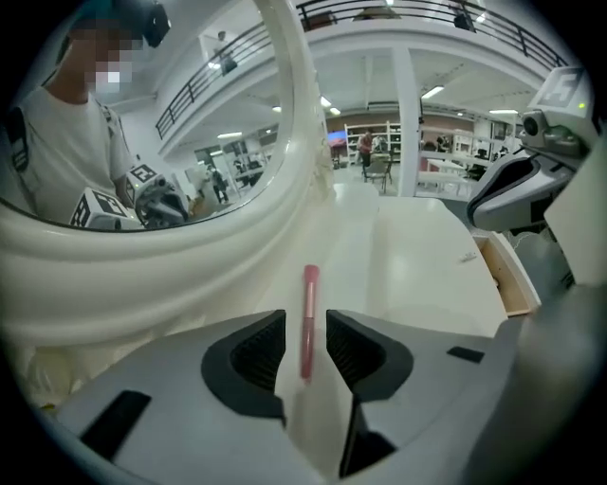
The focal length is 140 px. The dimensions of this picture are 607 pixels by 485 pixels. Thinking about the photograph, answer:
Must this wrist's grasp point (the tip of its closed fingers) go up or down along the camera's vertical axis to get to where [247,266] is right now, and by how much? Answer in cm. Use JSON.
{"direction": "up", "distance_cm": 3.1}

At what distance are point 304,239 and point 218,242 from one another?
158 mm

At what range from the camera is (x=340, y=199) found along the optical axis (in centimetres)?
35.9

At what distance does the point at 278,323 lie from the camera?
0.098 meters

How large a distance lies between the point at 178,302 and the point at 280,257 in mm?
126

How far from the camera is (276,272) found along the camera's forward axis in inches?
7.06

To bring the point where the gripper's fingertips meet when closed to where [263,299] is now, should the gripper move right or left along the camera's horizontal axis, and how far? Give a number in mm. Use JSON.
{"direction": "left", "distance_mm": 57}

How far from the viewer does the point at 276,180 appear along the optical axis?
18.6cm

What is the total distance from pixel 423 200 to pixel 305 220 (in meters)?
0.523

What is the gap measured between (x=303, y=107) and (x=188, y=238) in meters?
0.307

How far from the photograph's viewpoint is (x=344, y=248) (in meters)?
0.209

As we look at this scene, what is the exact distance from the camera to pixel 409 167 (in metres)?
1.826

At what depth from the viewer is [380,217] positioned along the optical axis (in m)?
0.421

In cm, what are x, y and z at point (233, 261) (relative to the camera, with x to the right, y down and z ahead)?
(-5.6, 1.7, 10.6)

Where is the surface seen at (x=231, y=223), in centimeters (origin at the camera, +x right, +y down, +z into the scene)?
(-6.2, -1.5, 11.2)

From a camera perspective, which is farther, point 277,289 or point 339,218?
point 339,218

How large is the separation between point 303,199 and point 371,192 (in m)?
0.244

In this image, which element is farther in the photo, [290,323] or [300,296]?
[300,296]

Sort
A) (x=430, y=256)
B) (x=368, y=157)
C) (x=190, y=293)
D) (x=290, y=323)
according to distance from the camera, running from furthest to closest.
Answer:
(x=368, y=157)
(x=430, y=256)
(x=290, y=323)
(x=190, y=293)

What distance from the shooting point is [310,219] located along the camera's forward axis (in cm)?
27.5

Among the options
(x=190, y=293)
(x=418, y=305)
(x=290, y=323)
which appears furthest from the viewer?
(x=418, y=305)

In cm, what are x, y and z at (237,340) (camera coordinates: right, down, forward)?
(-3.5, 5.1, 6.1)

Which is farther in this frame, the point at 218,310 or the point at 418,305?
the point at 418,305

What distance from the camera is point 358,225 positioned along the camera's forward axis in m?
0.248

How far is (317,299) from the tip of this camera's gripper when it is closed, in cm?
4.3

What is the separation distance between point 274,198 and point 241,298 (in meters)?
0.114

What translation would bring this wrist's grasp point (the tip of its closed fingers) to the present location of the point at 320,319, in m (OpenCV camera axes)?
(0.007, 0.025, 0.022)
